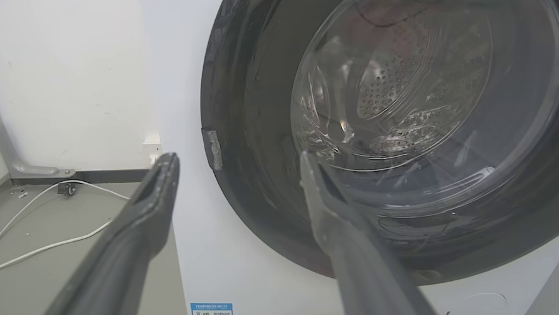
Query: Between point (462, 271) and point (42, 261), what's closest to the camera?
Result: point (462, 271)
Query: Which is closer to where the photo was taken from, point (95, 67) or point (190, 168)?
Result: point (190, 168)
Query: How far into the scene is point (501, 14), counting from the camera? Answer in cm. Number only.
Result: 33.9
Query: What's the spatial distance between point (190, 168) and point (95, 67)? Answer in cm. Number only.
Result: 73.8
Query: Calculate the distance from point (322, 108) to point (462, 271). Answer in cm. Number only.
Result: 28.2
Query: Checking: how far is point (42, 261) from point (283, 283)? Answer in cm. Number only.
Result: 69.9
